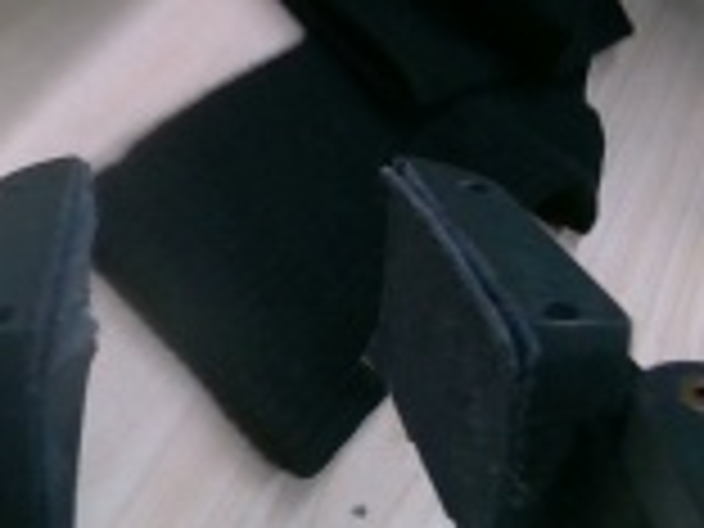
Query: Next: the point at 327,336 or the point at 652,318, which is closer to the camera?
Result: the point at 327,336
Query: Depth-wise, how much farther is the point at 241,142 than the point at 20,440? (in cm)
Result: about 14 cm
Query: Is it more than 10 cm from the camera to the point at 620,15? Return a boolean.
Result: true
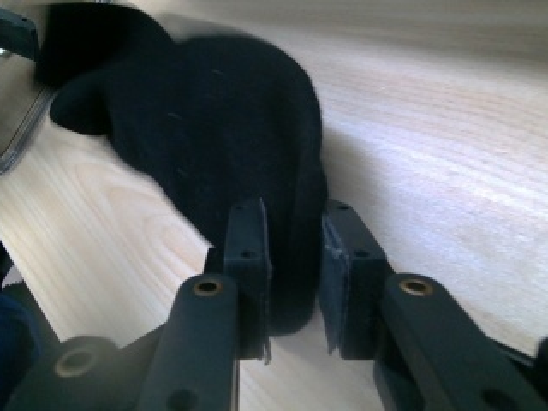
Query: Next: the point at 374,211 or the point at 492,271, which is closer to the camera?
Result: the point at 492,271
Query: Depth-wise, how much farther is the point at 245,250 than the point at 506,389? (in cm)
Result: about 3 cm
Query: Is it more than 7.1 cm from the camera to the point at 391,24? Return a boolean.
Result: true
